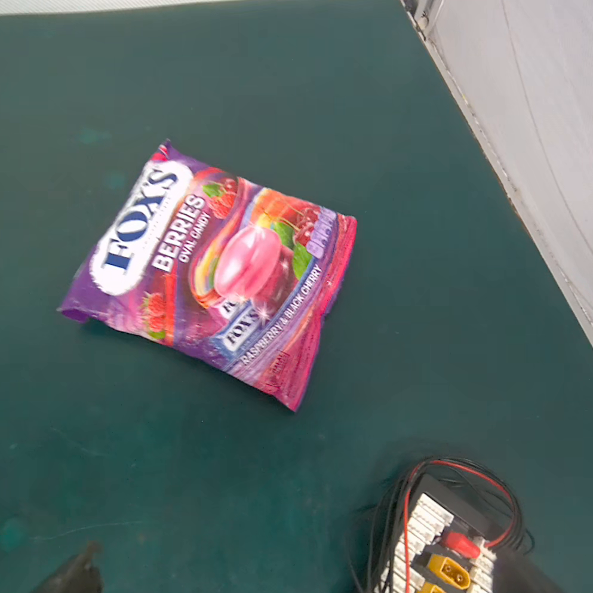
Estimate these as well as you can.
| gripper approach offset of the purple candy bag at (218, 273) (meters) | 0.170 |
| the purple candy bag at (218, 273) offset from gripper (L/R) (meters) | left: 0.042 |
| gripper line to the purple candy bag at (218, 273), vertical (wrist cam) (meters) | up: 0.016 |
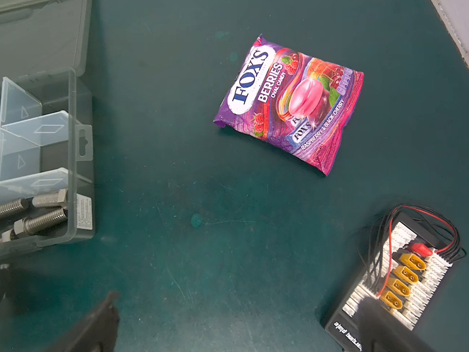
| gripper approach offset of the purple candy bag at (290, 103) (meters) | 0.230 |
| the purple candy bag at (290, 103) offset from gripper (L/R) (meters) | right: 0.066 |
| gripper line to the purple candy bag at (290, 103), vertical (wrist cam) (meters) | up: 0.026 |
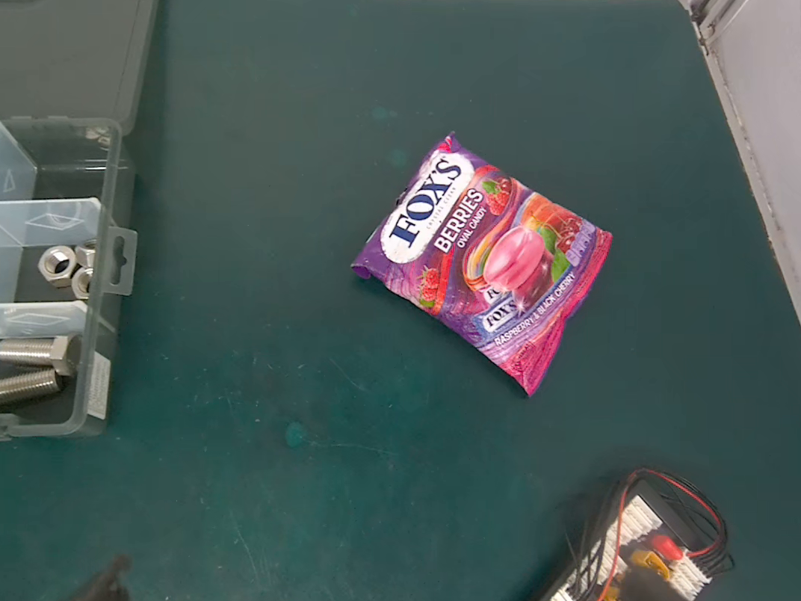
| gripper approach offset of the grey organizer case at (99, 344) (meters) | 0.204 |
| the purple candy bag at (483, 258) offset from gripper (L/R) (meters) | right: 0.079 |
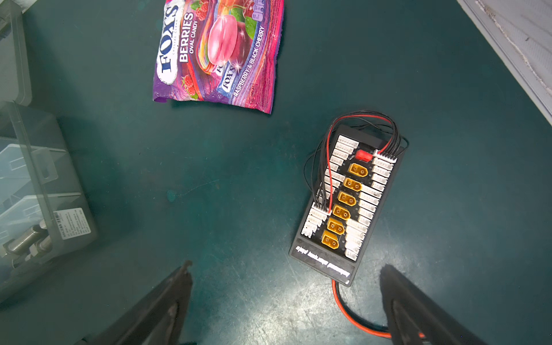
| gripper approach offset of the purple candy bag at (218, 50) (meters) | 0.182 |
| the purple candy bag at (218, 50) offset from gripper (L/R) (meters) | left: 0.070 |
